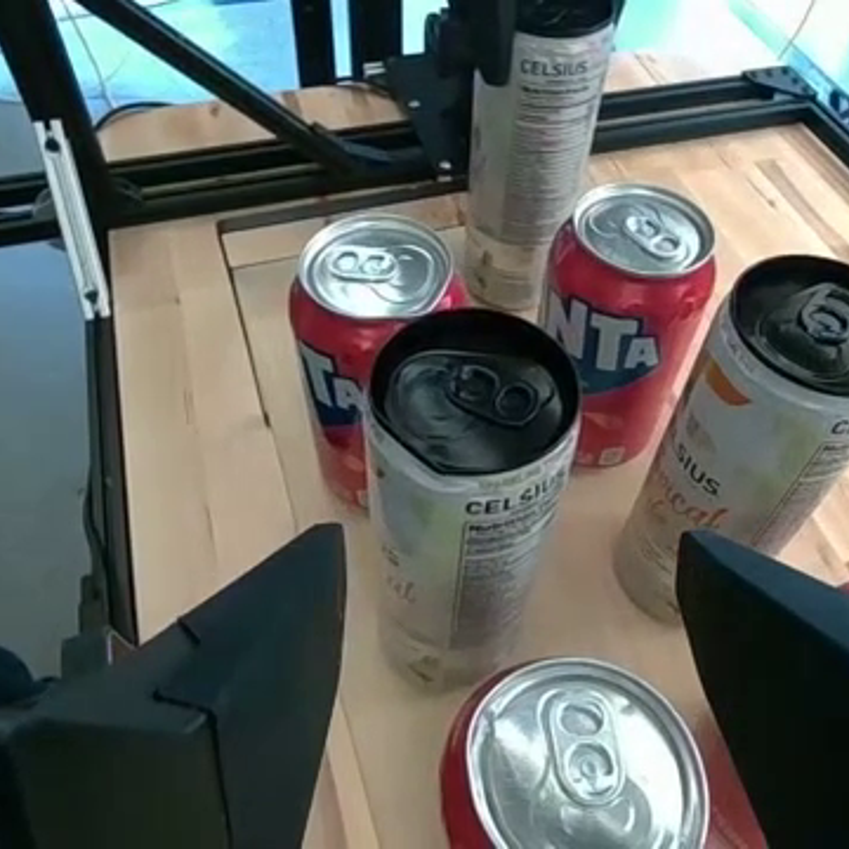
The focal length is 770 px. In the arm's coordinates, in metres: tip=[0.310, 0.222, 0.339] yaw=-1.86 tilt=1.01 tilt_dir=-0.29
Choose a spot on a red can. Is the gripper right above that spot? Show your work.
Red can: pixel (576, 753)
Where the gripper would land: (506, 725)
Error right in the picture ~ 0.017 m
Error up in the picture ~ -0.007 m
Picture right, in the arm's axes = (cos(yaw), sin(yaw)) = (cos(-1.86), sin(-1.86)) = (-0.285, -0.958)
Picture up, in the arm's axes = (-sin(yaw), cos(yaw)) = (0.958, -0.285)
Move = error right * picture right + error up * picture up = 0.017 * (-0.285, -0.958) + (-0.007) * (0.958, -0.285) = (-0.012, -0.014) m
Target = tip + move = (0.310, 0.222) + (-0.012, -0.014) = (0.298, 0.208) m
Distance to move = sqrt((-0.012)**2 + (-0.014)**2) = 0.018 m
Lined up (within 0.02 m)? 0.018 < 0.02, so yes
